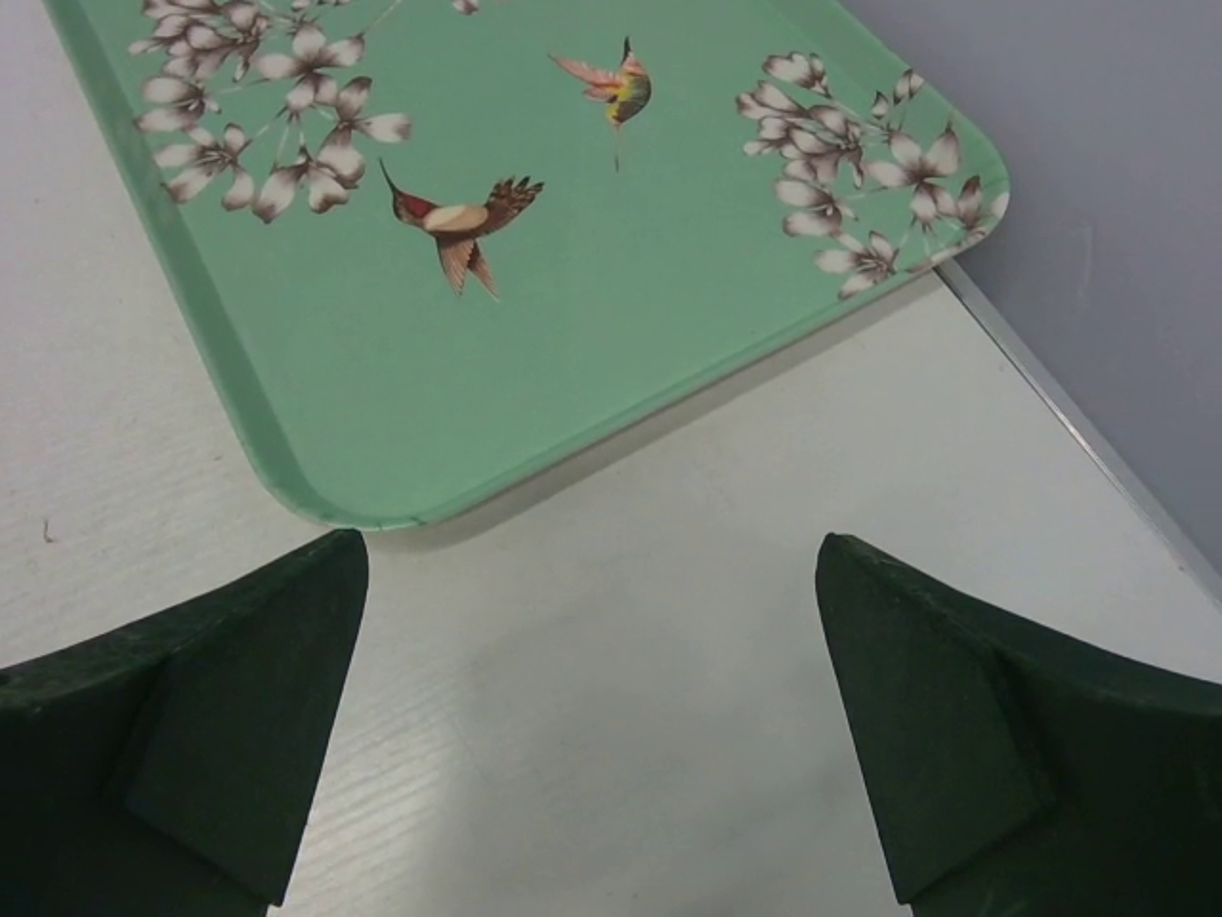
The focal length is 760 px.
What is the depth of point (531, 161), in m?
0.31
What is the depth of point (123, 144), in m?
0.30
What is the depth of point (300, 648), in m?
0.12
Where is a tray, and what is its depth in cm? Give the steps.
Position in the image: (604, 230)
Edge pixels: (165, 264), (932, 264)
Size in pixels = 932 − 165 = 767 px
True size ≈ 28.2 cm
Depth = focal length × true size / size in pixels = 760 × 28.2 / 767 = 27.9 cm
